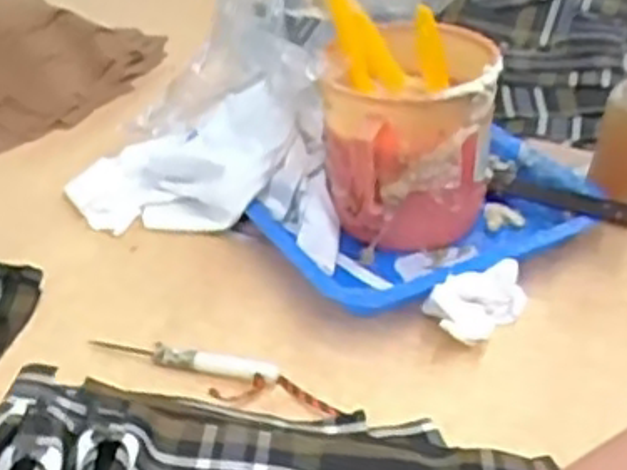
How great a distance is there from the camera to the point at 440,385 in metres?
0.548

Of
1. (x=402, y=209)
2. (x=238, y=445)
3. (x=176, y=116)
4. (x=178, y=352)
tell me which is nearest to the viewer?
(x=238, y=445)

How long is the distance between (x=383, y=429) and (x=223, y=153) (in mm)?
267

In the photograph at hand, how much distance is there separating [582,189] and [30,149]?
0.466 meters

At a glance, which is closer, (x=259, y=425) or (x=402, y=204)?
(x=259, y=425)

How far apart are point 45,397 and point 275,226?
0.790 ft

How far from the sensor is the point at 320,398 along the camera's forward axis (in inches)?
21.62

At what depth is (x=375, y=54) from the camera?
0.682 meters

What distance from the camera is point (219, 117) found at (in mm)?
771

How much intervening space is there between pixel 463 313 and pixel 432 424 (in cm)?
8.6

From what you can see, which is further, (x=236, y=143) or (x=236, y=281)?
(x=236, y=143)

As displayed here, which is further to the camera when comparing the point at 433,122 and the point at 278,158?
the point at 278,158

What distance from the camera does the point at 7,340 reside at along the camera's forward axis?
1.961 feet

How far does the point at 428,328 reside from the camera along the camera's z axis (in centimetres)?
60.3

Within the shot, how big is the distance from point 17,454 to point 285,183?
0.325m

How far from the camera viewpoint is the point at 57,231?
0.719m

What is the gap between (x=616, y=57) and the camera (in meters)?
0.850

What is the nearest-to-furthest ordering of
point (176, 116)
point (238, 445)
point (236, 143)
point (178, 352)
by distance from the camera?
point (238, 445)
point (178, 352)
point (236, 143)
point (176, 116)

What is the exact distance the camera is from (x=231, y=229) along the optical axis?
2.260ft

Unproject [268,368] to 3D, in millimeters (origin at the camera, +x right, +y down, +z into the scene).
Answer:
(-27, 79, 558)

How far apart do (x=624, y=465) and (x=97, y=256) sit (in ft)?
1.399

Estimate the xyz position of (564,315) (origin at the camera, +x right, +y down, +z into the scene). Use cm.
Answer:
(15.4, 5.0, 60.0)

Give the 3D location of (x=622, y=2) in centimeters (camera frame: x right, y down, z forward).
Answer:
(28.7, -21.7, 90.4)
